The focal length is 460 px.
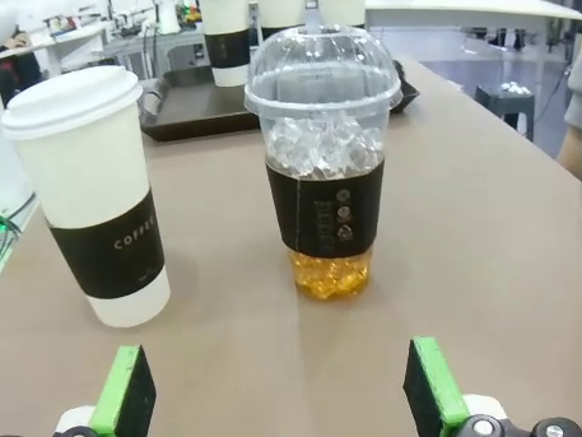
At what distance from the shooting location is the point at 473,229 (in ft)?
1.219

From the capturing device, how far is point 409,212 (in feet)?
1.327

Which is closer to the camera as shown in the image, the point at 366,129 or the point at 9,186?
the point at 366,129

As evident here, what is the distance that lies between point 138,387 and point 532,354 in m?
0.242

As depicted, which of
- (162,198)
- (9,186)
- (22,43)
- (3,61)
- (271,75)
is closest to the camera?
(271,75)

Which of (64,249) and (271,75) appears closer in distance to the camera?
(271,75)

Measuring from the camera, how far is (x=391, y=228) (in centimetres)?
38.4

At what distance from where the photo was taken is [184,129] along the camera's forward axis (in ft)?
1.879

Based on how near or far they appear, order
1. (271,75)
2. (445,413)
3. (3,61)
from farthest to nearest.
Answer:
1. (3,61)
2. (271,75)
3. (445,413)

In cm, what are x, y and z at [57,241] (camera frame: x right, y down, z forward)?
(-14.9, 1.5, 26.9)

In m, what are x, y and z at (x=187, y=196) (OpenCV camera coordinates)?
(-0.105, -0.022, 0.461)

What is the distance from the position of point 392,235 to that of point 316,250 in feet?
0.370

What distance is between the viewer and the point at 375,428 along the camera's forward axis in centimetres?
22.9

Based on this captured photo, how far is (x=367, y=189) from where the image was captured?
0.265 metres

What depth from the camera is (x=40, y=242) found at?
0.412m

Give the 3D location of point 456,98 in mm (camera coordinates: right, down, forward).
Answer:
(250, -183, 656)

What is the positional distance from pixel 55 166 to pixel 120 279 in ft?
0.288

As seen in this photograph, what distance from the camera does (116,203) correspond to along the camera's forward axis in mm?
260

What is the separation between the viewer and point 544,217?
1.239 ft

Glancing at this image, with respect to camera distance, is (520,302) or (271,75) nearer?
(271,75)

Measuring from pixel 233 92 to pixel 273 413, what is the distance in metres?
0.574

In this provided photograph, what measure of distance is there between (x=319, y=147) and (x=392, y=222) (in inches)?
6.65

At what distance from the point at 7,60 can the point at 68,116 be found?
2.788 m
